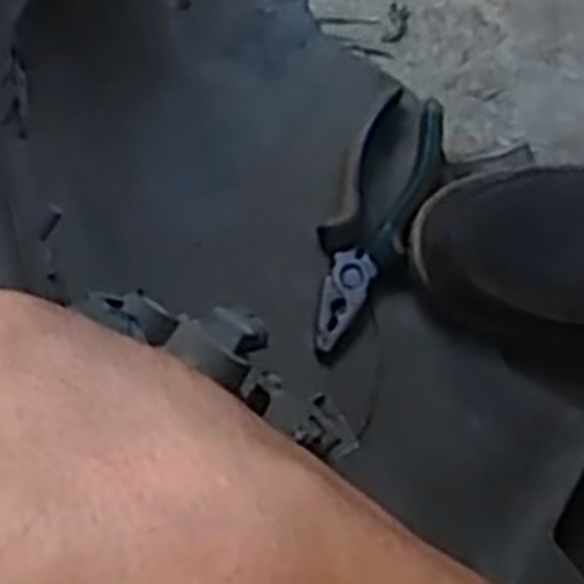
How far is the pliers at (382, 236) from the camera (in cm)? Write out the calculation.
Opposite edges: (438, 103), (313, 351)
True size across the view: about 15.9 cm
Size in the image = sqrt((438 - 313)^2 + (351 - 103)^2) = 278 px
Focal length: about 1110 px
Distance from the camera = focal length * true size / size in the image = 1110 * 15.9 / 278 = 63.5 cm
